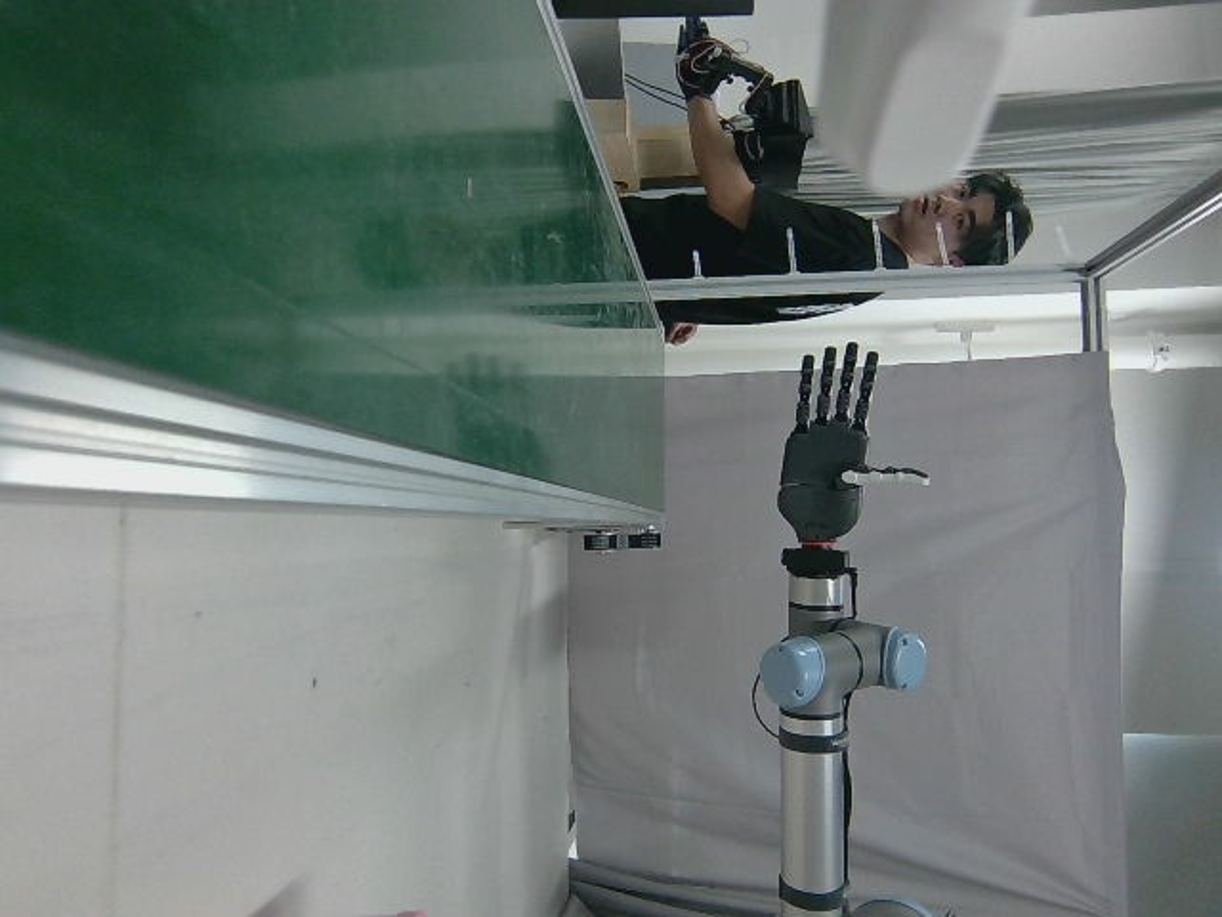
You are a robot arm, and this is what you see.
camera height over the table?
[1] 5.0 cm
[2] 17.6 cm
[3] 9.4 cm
[3]
